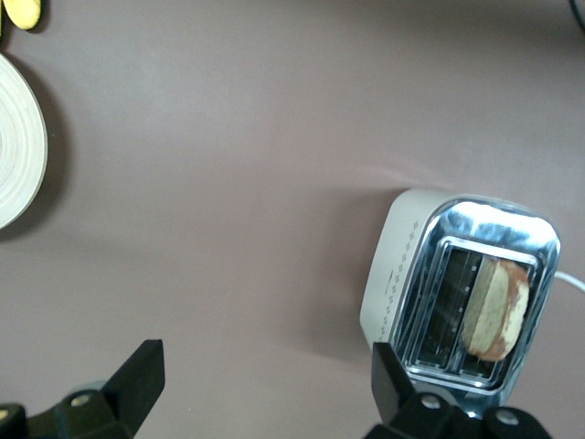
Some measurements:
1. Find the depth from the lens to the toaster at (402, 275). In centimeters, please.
40.1
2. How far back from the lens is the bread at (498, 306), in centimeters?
35.8
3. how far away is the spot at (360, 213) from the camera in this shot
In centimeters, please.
54.9
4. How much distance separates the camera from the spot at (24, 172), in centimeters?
51.0
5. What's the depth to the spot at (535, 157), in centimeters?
53.7
